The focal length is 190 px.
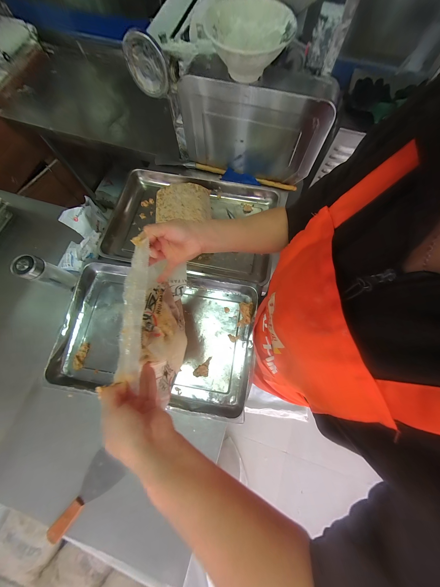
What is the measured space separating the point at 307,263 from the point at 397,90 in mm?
831

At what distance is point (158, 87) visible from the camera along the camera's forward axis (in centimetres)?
63.8

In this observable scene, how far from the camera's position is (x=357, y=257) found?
0.180 m

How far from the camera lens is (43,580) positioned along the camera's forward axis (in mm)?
538

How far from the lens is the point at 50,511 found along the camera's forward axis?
1.523 ft

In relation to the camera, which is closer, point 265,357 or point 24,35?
point 265,357

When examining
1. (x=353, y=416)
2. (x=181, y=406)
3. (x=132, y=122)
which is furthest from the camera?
(x=132, y=122)

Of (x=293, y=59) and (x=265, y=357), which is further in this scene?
(x=293, y=59)

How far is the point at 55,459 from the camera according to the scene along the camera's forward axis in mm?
526

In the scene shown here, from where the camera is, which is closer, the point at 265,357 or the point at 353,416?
the point at 353,416

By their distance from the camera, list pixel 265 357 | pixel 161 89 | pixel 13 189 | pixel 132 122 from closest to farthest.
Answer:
1. pixel 265 357
2. pixel 161 89
3. pixel 132 122
4. pixel 13 189

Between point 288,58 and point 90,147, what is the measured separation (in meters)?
1.001

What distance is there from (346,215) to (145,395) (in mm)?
339

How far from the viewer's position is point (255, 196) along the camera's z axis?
72.0 centimetres

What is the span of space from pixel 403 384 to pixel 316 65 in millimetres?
765

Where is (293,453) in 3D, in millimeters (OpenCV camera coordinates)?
(449, 980, 1150)

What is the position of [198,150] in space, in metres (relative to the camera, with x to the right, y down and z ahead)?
(-0.082, -0.545, 0.717)

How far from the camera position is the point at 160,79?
0.619 m

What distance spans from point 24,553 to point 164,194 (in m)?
1.172

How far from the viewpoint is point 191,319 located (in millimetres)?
621

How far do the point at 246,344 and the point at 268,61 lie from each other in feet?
2.371

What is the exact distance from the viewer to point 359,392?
0.170 m

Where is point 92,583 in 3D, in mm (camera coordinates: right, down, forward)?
(-364, 827, 538)
